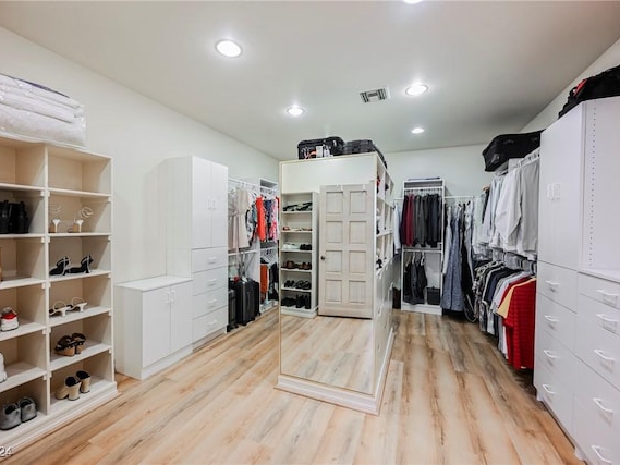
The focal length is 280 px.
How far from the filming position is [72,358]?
78.3 inches

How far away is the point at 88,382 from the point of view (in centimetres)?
209

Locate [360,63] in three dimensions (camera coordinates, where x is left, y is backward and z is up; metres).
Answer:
(-0.39, -2.24, 1.33)

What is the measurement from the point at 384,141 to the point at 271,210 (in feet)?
6.60

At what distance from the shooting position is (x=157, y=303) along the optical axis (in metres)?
2.56

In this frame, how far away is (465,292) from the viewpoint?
427cm

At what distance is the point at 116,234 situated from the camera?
2616 mm

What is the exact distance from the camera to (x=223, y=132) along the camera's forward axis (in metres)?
3.98

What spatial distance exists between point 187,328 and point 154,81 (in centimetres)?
242

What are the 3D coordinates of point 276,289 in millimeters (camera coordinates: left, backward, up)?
(581, -4734, -955)

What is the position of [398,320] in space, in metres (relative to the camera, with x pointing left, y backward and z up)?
(-1.28, -4.20, -1.30)

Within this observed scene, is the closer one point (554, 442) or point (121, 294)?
point (554, 442)

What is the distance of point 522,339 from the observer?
245cm

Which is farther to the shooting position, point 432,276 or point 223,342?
point 432,276

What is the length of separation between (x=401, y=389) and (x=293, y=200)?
1.84m

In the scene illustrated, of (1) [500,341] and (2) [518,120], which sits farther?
(2) [518,120]

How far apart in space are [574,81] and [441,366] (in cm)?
280

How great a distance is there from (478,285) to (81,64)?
15.0 ft

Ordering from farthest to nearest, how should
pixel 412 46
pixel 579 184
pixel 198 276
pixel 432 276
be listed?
pixel 432 276 > pixel 198 276 > pixel 412 46 > pixel 579 184

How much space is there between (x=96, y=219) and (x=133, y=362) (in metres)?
1.29

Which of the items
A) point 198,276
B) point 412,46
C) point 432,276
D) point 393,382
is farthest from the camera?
point 432,276

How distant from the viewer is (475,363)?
291 centimetres

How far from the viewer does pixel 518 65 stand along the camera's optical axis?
230 cm
